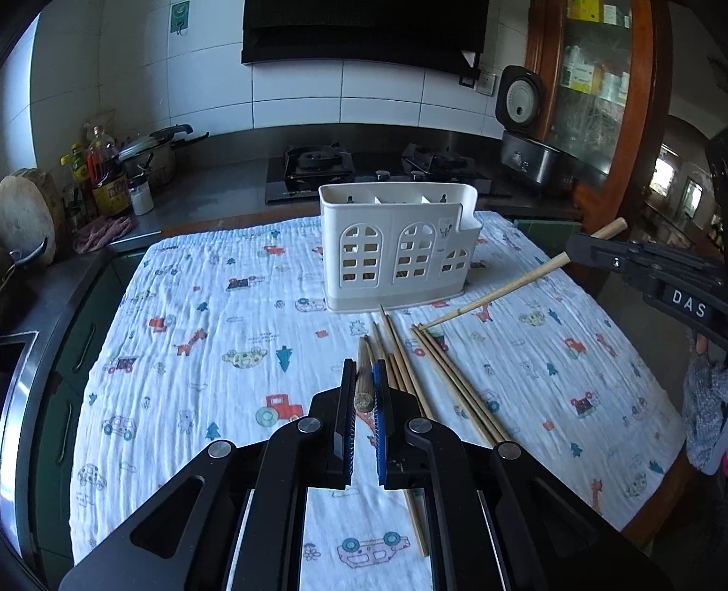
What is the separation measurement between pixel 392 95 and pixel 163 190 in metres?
0.898

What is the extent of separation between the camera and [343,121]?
37.91 inches

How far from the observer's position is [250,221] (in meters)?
0.536

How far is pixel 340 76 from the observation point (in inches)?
32.93

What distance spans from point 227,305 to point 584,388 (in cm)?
47.5

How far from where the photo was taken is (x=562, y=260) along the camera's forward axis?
15.6 centimetres

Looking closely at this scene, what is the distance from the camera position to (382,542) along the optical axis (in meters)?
0.164

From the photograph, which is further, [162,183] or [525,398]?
[162,183]

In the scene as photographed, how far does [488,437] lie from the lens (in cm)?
23.0

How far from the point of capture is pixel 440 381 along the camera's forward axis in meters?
0.284

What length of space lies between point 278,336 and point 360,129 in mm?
950

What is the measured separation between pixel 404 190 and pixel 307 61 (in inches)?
34.16

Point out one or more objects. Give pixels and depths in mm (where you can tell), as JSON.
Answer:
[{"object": "printed cloth", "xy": [213, 349], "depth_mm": 297}, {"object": "white plastic utensil holder", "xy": [400, 248], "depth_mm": 310}, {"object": "single bamboo chopstick", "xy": [363, 384]}]

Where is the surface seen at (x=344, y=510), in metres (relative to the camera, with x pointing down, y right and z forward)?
(0.172, -0.016, 0.184)

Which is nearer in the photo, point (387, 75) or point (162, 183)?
point (162, 183)

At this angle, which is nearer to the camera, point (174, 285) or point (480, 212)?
point (174, 285)

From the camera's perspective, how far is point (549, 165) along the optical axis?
793 mm

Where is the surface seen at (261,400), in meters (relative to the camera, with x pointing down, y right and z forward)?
(0.102, -0.100, 0.257)
